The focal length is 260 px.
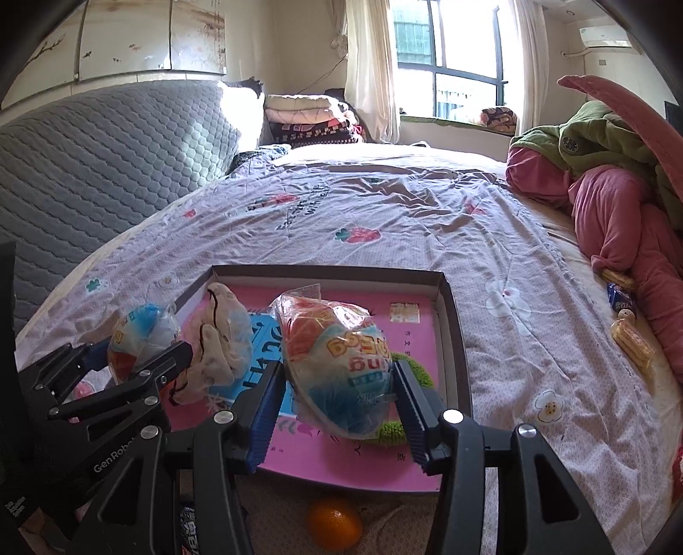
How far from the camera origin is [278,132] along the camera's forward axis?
61.98 inches

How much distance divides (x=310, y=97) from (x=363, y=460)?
79.18 inches

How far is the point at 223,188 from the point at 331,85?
85.92 inches

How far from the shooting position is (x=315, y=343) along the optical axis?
0.104m

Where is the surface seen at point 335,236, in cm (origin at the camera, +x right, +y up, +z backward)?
(-0.6, 10.3, -42.9)

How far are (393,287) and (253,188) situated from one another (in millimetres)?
584

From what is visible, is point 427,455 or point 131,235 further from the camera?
point 131,235

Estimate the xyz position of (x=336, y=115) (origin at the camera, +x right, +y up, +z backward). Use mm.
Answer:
(-17, 1303, -1528)

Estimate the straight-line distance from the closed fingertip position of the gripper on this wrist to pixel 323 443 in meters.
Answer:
0.074

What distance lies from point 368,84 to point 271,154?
1.538 metres

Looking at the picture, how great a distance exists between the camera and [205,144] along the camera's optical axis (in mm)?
948

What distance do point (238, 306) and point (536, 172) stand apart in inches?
34.68

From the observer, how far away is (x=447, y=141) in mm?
2173

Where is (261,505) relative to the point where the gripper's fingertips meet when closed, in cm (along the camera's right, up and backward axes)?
(-5.3, -10.1, 0.0)

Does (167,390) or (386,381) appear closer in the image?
(386,381)

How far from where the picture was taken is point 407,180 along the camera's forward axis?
2.060ft

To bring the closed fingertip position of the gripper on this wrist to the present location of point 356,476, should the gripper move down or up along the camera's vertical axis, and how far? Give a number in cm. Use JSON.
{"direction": "down", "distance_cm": 7.8}

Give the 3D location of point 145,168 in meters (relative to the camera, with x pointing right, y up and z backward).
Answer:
(-0.691, 0.466, -0.658)

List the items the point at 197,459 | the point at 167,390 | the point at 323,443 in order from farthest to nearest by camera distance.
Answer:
1. the point at 167,390
2. the point at 323,443
3. the point at 197,459

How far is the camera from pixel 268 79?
1.746 metres

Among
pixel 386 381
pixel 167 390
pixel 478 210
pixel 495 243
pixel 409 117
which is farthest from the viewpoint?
pixel 409 117

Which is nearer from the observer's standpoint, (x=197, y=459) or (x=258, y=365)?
(x=197, y=459)

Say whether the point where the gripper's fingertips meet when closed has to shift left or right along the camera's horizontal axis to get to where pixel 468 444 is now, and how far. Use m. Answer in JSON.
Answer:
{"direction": "right", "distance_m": 0.035}

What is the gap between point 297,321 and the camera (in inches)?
4.38

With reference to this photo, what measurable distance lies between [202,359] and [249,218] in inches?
16.02

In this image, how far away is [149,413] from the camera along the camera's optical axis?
8.4 centimetres

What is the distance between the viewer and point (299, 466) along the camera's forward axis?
0.490ft
